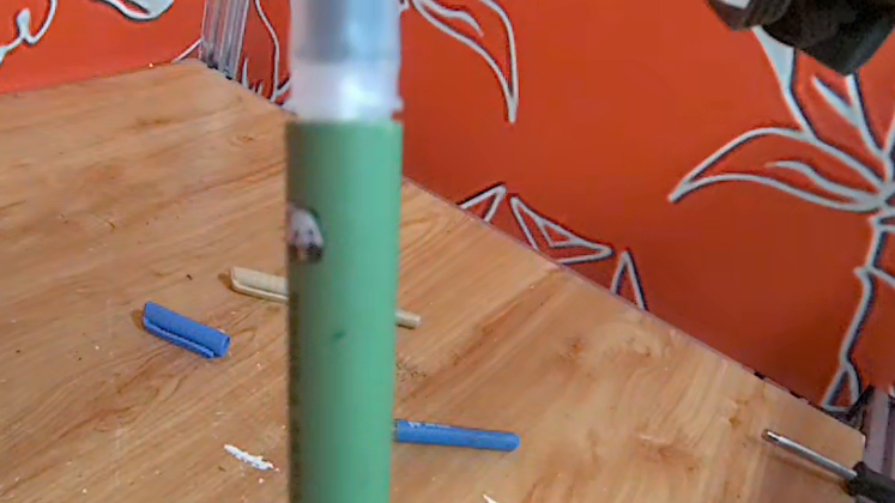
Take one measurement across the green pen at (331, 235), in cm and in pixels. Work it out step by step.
Real size: about 1.2 cm
Edges: (286, 235), (398, 235)
Size in the image = 398 - 286 = 112 px
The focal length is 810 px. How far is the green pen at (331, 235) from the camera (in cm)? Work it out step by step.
Distance = focal length * real size / size in the image = 810 * 1.2 / 112 = 8.7 cm
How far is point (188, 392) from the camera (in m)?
0.470
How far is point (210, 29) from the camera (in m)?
0.935
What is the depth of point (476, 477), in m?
0.472
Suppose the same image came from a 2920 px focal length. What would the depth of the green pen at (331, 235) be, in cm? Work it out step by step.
Distance = focal length * real size / size in the image = 2920 * 1.2 / 112 = 31.3 cm
